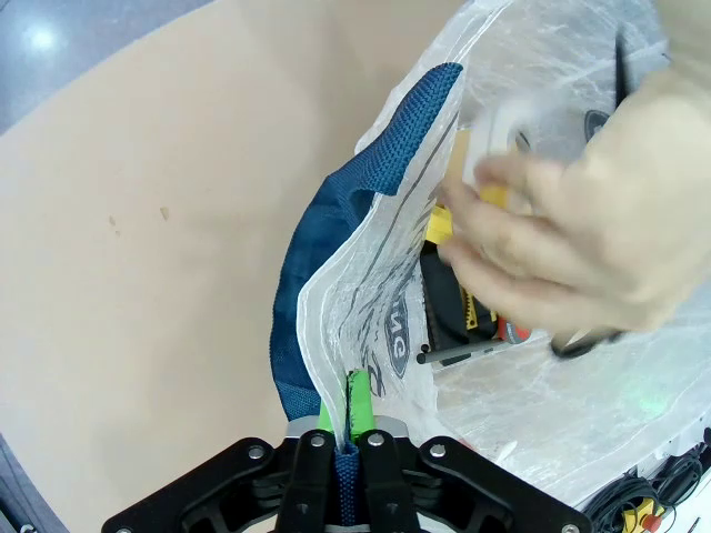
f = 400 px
Estimate how far from the lens the spot at <160, 89> is. Measure in inches.
roughly 13.0 inches
Which is nearer to the camera, would you say: the spot at <241, 39> or the spot at <279, 459>?
the spot at <279, 459>
Please determine how far apart the spot at <130, 208> and the spot at <262, 386> are. Measure in inches.
roughly 8.5 inches
How far does the spot at <262, 386> lie from the point of view of this shot, in inches?
roughly 14.9 inches
Which one is more in the foreground, the spot at <242, 412> or the spot at <324, 475>?
the spot at <324, 475>
Please estimate how far the spot at <242, 412> lies from the spot at <324, 475>. Measure in inches.
roughly 12.7 inches
